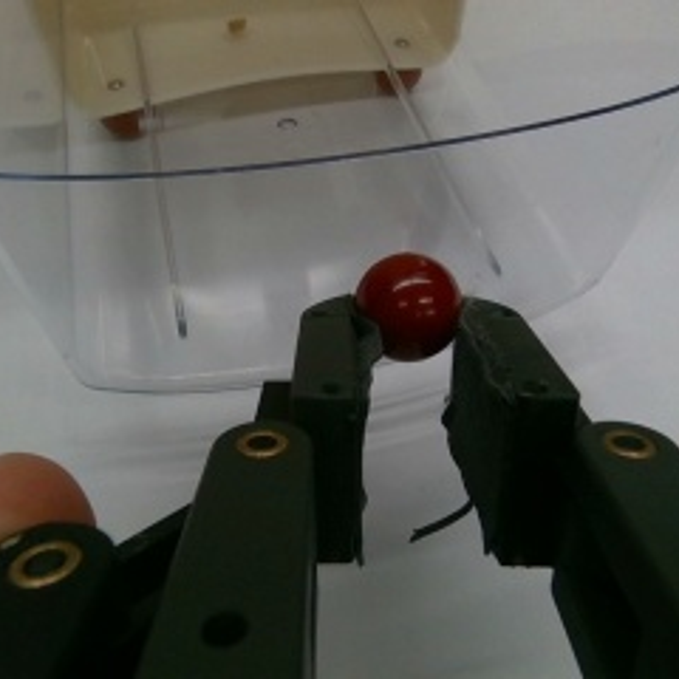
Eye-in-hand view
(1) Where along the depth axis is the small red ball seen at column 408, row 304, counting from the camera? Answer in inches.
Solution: 4
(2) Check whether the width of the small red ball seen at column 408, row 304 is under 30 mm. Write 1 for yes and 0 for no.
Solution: 1
